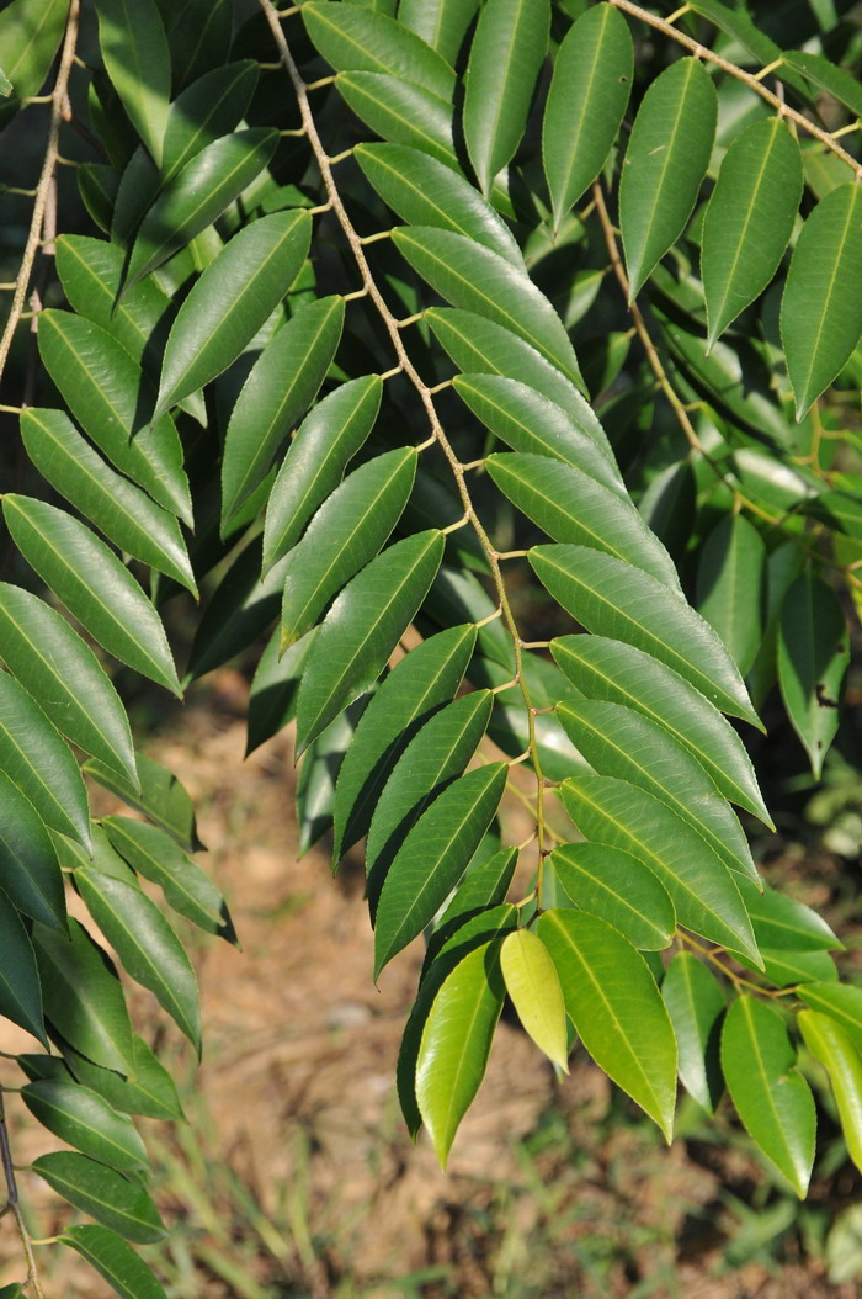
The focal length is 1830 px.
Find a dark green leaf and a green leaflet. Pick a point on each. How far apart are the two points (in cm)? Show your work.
Dark green leaf: pixel (666, 165), depth ≈ 58.4 cm
Green leaflet: pixel (395, 727), depth ≈ 54.3 cm
Gap in the image plane ≈ 19.7 cm
Depth gap = 58.4 - 54.3 = 4.1 cm
Straight-line distance = √(gap in the image plane² + depth gap²) = √(19.7² + 4.1²) = 20.1 cm
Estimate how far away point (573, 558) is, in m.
0.54
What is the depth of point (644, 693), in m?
0.53
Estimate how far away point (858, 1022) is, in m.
0.57
